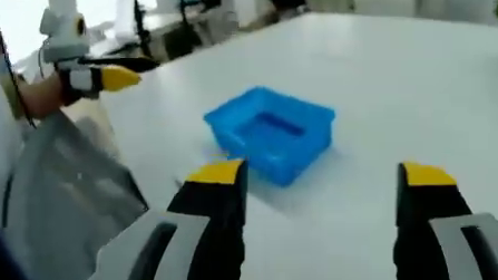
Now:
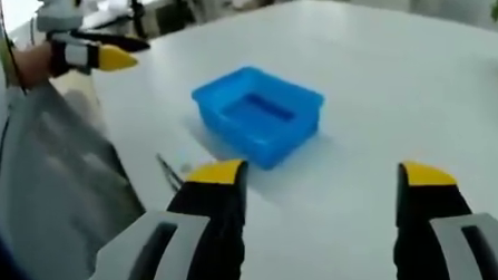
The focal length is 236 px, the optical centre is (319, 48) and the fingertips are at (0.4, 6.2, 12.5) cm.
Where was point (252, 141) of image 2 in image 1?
[266, 158]
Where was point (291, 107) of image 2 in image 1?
[302, 123]
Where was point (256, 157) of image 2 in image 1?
[272, 175]
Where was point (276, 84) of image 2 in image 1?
[287, 102]
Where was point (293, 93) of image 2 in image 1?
[303, 109]
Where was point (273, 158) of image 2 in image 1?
[288, 175]
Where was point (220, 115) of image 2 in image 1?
[233, 136]
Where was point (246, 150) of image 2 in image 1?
[262, 168]
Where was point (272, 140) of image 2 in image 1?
[286, 156]
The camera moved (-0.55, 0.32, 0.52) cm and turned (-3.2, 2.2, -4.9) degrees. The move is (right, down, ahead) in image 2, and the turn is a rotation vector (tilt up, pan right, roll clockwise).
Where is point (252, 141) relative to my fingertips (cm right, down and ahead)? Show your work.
In image 1: (266, 158)
Lens distortion: too large to triangulate
Estimated depth: about 24.4 cm
Right of the camera: about -7.6 cm
Down from the camera: about 10.5 cm
From the fingertips = (right, down, depth) - fingertips = (-7.6, 10.5, 24.4) - (0.4, 6.2, 12.5) = (-8.0, 4.3, 11.9) cm
Between the fingers? no
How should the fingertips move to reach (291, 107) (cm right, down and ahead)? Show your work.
In image 1: (302, 123)
Lens distortion: small
Without the rotation = (302, 123) rotated by (3.2, -2.2, 4.9) degrees = (287, 107)
Disparity in x = 287 - 291 = -4 px, too small to triangulate
Estimated depth: about 35.7 cm
Right of the camera: about -4.4 cm
Down from the camera: about 9.2 cm
From the fingertips = (right, down, depth) - fingertips = (-4.4, 9.2, 35.7) - (0.4, 6.2, 12.5) = (-4.8, 3.0, 23.2) cm
Between the fingers? no
